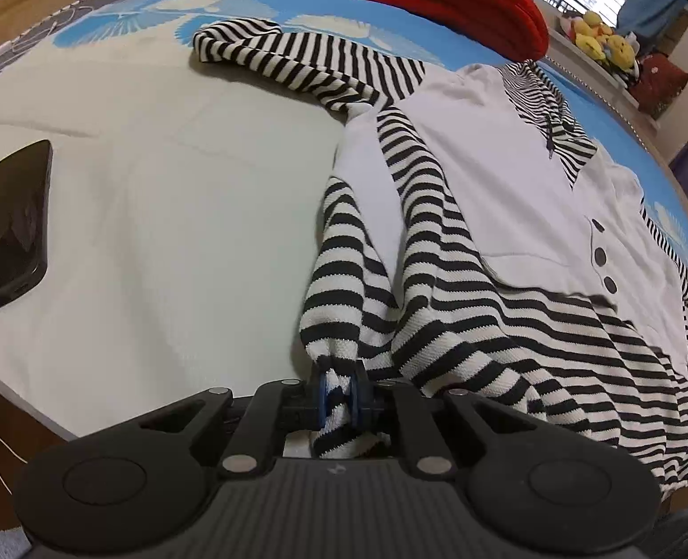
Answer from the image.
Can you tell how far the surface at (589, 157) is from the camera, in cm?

Roughly 36.1 cm.

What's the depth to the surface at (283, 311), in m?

Somewhere near 0.184 m.

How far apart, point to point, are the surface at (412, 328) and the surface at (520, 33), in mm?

Just about 911 mm.

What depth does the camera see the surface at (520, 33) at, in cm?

Estimated at 59.3 cm.

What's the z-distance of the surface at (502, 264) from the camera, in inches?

That's 8.7 in.

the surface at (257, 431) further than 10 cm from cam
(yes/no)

No

